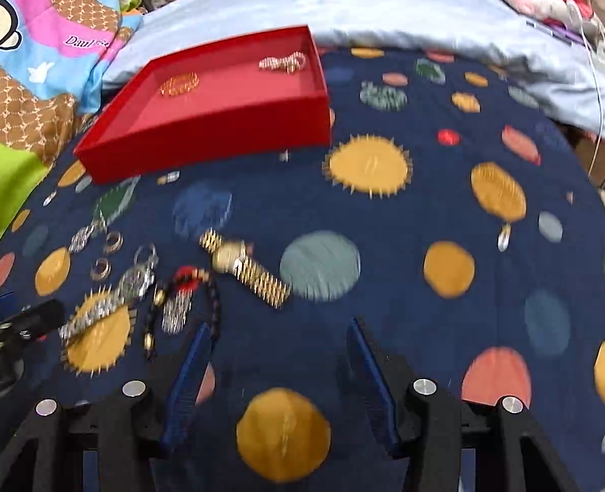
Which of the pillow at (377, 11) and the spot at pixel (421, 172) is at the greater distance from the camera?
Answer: the pillow at (377, 11)
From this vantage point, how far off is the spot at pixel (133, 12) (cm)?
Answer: ~61.9 cm
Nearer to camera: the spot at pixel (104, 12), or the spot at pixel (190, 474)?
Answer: the spot at pixel (190, 474)
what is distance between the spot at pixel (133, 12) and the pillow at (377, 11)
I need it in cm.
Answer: ~69.7 cm
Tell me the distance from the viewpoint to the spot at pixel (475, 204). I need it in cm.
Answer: ~20.2 cm
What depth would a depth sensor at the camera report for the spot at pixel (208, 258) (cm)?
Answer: ~20.0 cm
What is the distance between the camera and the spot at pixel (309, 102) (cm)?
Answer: ~21.7 cm
